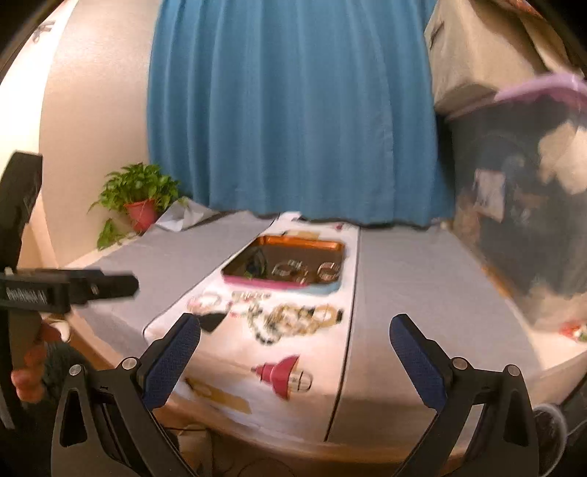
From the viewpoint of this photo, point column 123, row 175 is 70cm away.
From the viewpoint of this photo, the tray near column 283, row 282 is 46cm away.
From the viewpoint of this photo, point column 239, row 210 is 97cm away.
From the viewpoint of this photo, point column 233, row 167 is 89cm away.
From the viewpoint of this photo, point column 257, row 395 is 26cm away.
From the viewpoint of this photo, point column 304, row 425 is 25cm away.
